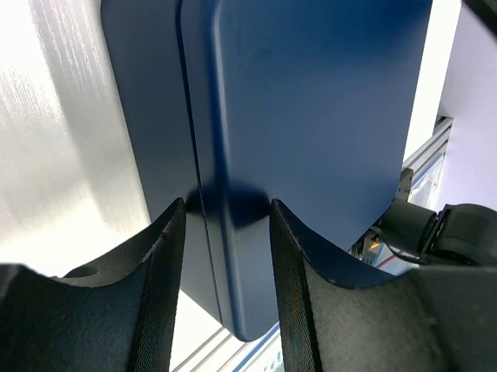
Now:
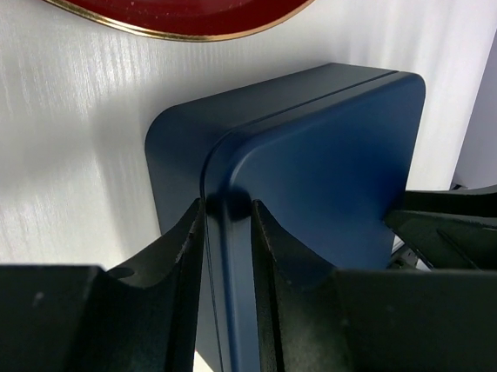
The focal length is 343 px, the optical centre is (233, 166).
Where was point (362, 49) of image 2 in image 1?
out of view
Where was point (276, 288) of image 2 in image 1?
on the gripper
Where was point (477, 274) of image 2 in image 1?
on the gripper
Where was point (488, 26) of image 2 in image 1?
out of view
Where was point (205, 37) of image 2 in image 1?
out of view
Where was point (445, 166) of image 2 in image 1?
[431, 91]
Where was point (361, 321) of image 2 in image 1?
on the gripper
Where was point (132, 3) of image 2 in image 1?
out of view
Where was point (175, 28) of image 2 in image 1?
out of view
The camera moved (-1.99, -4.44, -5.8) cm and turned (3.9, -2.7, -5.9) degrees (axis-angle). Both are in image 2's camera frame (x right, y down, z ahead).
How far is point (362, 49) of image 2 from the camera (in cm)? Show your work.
Match in image 1: out of view, so can't triangulate
Depth ≈ 27.7 cm
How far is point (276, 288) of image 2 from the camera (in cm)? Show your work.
Match in image 1: it moves with the camera, so can't triangulate
Depth ≈ 6.5 cm
